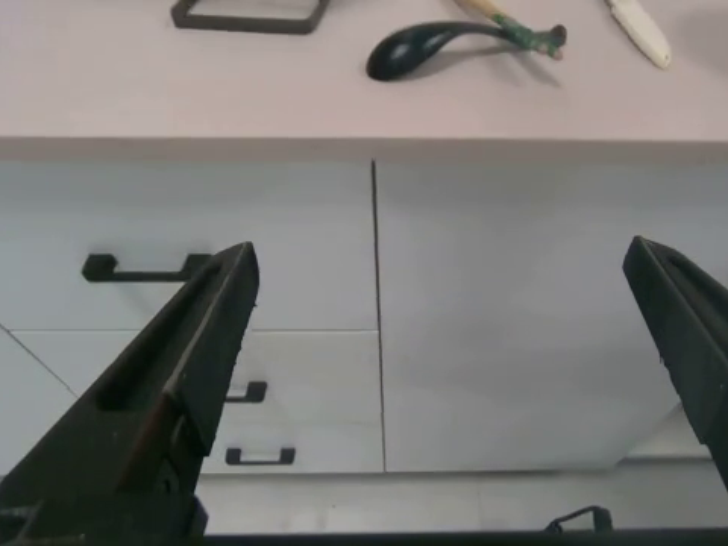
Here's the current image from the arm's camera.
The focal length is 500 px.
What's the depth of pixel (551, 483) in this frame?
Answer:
34.8in
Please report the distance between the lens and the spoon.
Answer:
13.9in
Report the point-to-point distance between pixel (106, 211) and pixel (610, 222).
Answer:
15.3in
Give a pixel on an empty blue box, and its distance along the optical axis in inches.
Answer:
No empty blue box in view
